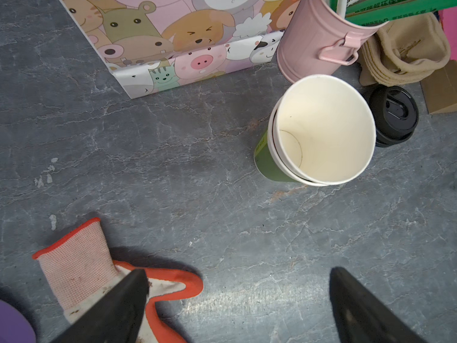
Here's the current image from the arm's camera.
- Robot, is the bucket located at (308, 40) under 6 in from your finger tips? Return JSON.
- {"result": false}
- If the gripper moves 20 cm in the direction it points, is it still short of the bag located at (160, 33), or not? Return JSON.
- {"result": false}
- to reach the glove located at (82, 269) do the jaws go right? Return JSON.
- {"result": false}
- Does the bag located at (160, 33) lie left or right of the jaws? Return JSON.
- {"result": "left"}
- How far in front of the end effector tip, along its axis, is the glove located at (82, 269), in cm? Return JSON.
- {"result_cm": 8.6}
